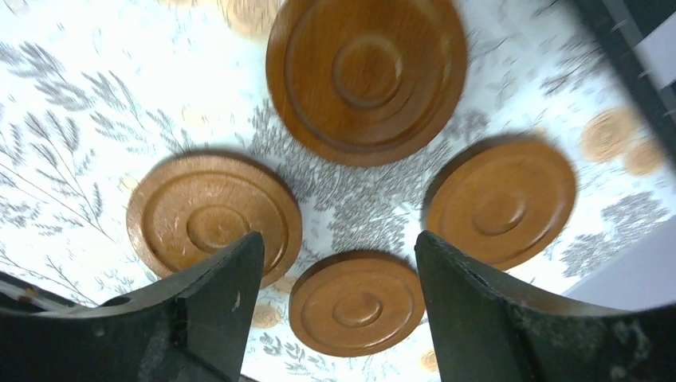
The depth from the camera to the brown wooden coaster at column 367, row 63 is 19 centimetres.
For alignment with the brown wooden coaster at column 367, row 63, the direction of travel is right.
